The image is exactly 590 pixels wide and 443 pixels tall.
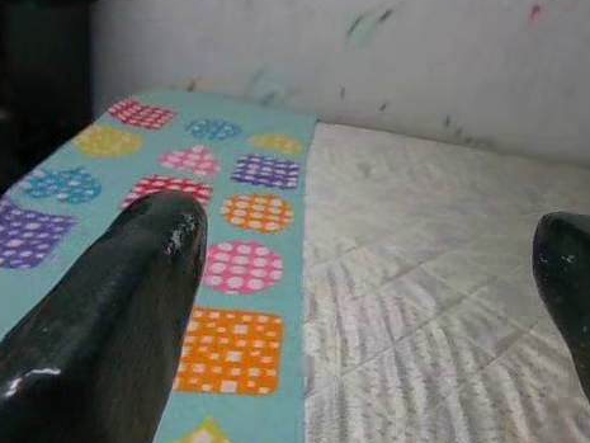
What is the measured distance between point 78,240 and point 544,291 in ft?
2.561

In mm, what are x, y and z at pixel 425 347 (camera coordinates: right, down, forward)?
(173, 166, 680)

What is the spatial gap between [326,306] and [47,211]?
463mm

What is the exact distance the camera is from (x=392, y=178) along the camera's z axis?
1.152 meters

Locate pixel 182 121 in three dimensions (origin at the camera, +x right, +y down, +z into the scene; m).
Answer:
(-0.264, -0.237, 1.222)

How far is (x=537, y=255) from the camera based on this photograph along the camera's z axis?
100mm

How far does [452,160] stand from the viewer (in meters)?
1.310

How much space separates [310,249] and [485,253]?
325mm

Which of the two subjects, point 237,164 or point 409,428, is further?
point 237,164

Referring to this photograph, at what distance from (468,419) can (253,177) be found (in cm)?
61.9

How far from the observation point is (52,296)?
69 millimetres

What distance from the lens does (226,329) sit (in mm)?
665

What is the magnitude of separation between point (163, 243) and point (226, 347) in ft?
1.904

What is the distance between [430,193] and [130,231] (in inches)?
42.31

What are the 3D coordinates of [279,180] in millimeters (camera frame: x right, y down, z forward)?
(-30, -83, 1045)

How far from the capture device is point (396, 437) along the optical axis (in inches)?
21.78

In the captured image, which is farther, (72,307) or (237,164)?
(237,164)

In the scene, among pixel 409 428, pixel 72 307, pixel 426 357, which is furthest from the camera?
pixel 426 357

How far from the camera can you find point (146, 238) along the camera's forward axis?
3.18 inches

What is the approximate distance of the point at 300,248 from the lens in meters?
0.849

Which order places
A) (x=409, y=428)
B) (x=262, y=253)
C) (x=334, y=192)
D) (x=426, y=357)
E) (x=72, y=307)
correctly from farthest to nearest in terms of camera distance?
(x=334, y=192) > (x=262, y=253) > (x=426, y=357) > (x=409, y=428) > (x=72, y=307)

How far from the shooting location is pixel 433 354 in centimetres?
67.0

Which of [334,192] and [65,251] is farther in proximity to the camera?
[334,192]
